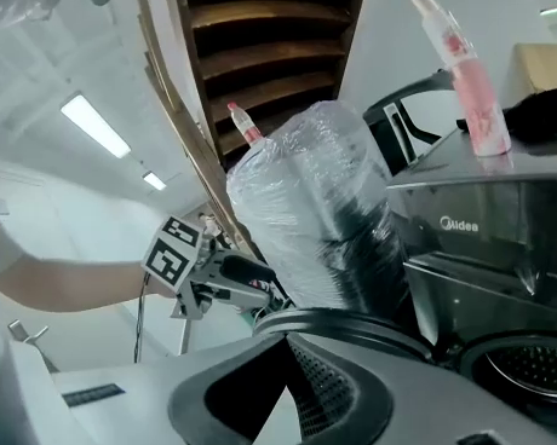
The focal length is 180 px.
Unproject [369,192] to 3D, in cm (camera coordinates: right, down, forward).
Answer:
(30.8, -10.6, 57.7)

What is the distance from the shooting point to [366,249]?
569mm

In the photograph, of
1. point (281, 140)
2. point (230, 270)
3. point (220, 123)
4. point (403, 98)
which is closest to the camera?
point (230, 270)

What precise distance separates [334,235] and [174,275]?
1.522ft

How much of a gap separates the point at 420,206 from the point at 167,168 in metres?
4.223

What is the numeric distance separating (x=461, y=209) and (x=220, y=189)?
132.5cm

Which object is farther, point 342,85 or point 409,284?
point 342,85

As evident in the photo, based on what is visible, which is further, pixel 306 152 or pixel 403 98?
pixel 403 98

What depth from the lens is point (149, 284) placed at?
26.3cm

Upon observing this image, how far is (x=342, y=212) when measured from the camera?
21.70 inches

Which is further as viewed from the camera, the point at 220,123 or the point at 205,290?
the point at 220,123

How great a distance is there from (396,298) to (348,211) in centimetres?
43.7

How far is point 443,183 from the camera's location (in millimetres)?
156

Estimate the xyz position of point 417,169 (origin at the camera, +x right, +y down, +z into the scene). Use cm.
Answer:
(21.0, -8.6, 23.4)

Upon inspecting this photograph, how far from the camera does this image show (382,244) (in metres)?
0.587

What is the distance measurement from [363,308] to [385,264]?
0.616 feet

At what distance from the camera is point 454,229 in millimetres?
159

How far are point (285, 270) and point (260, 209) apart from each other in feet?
0.964

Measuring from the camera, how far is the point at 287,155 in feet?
1.713

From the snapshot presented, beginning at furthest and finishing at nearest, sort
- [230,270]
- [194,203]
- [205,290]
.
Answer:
[194,203] > [230,270] > [205,290]

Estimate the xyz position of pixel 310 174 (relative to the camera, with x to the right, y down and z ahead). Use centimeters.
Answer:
(9.5, -14.5, 53.8)

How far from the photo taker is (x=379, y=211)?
59.5 centimetres

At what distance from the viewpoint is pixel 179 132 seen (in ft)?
3.883
